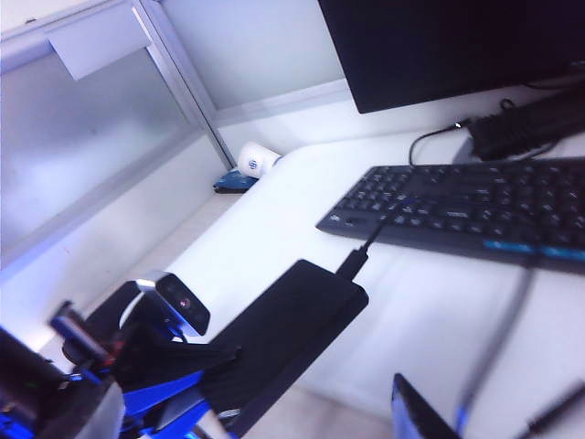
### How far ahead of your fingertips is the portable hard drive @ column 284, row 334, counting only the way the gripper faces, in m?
0.133

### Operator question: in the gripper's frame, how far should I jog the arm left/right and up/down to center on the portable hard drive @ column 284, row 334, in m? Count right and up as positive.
(-0.003, -0.128)

